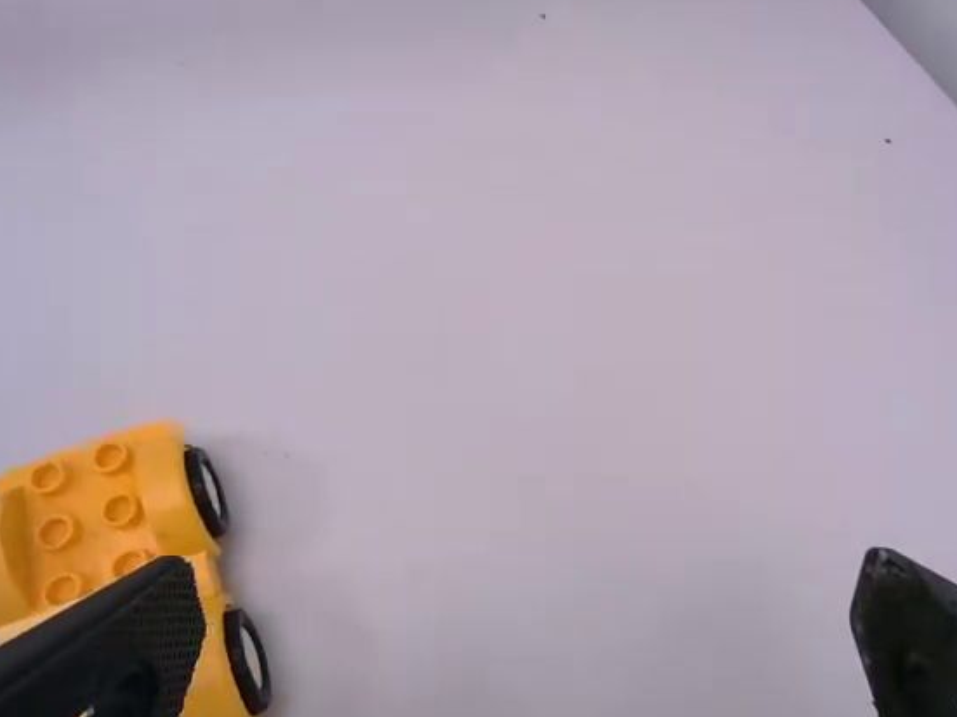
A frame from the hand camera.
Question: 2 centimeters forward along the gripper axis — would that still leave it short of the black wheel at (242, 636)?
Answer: Yes.

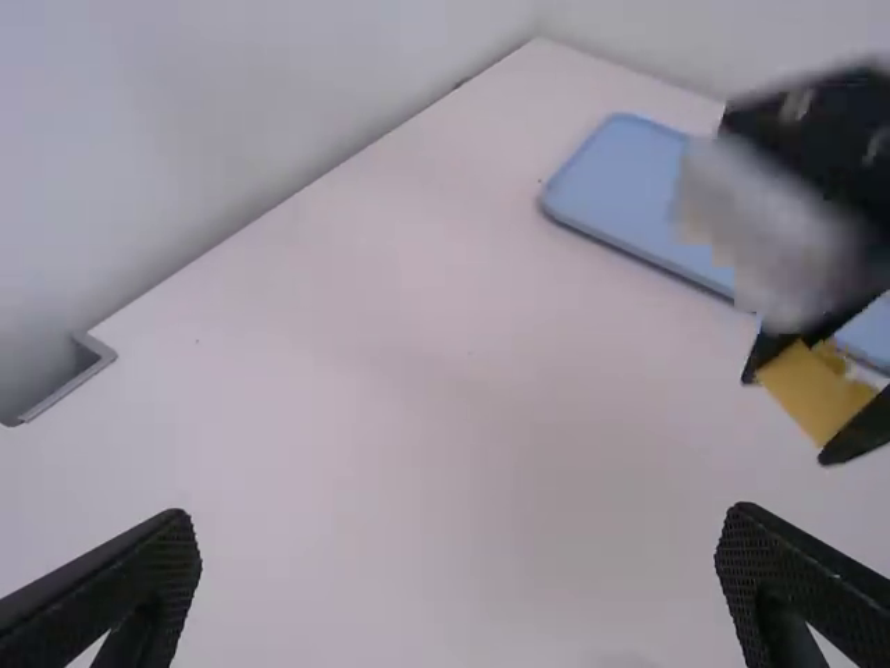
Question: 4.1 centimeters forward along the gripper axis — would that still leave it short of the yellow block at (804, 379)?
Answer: Yes.

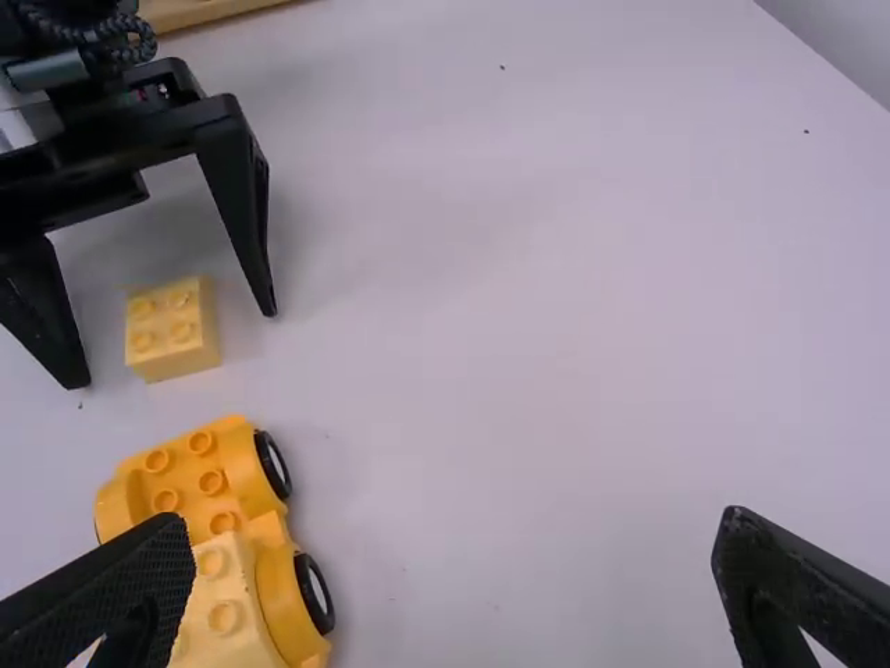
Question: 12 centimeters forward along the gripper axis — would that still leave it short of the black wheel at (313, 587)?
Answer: No.

